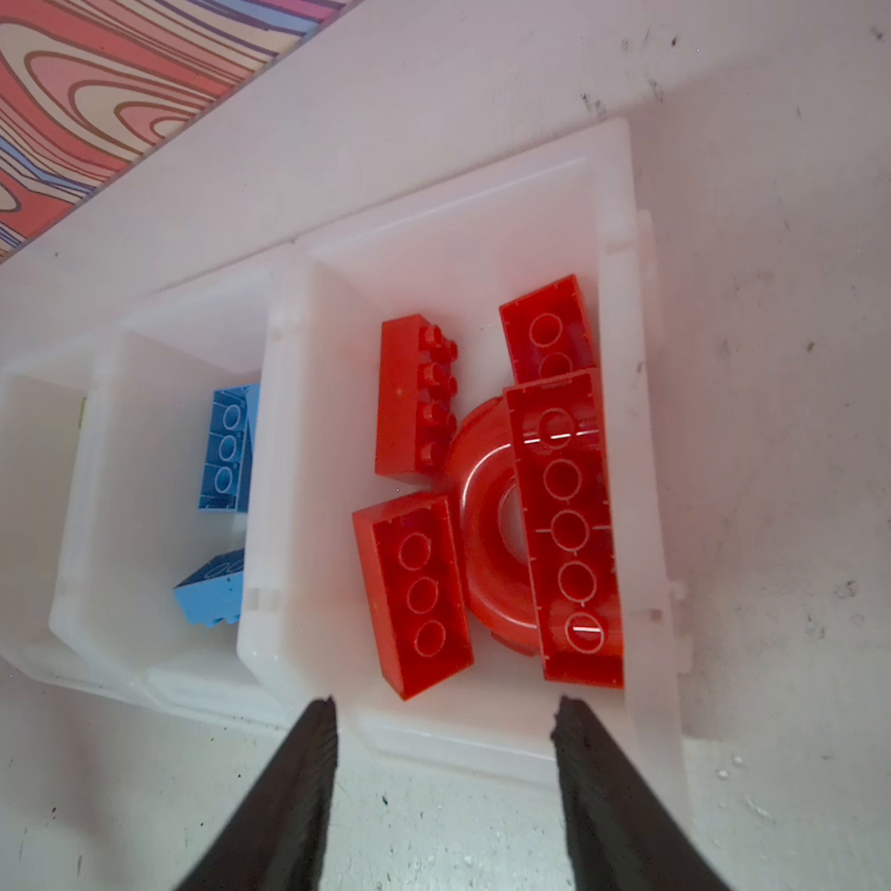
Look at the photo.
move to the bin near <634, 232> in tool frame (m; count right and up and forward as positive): +0.05, +0.07, +0.08
